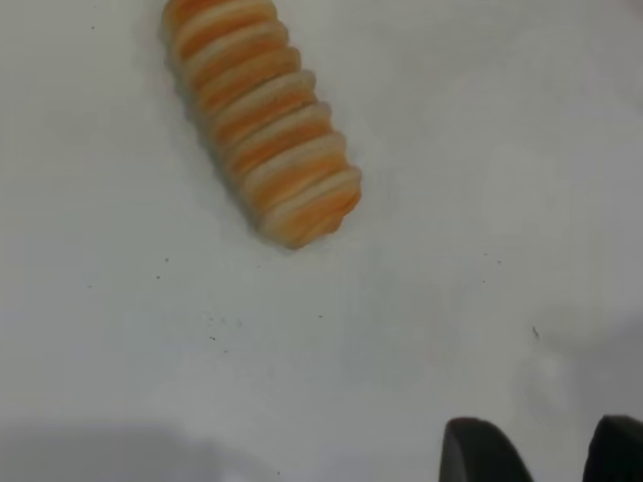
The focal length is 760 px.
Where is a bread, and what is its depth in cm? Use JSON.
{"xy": [264, 116], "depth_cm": 37.8}
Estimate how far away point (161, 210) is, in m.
0.400
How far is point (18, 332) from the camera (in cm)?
37.7
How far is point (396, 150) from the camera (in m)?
0.430
